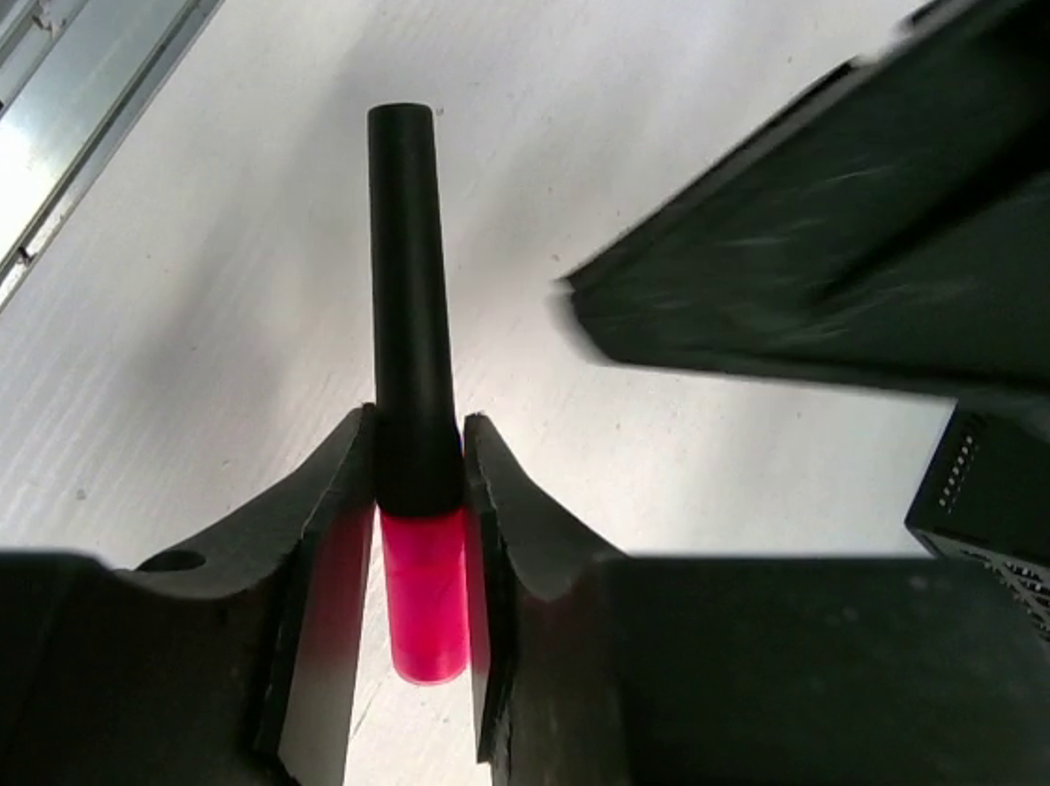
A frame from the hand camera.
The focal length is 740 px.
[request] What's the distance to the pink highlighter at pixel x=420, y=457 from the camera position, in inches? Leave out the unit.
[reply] 5.0
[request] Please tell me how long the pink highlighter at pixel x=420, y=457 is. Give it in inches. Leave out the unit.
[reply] 4.2
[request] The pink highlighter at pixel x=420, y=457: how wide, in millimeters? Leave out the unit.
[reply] 13
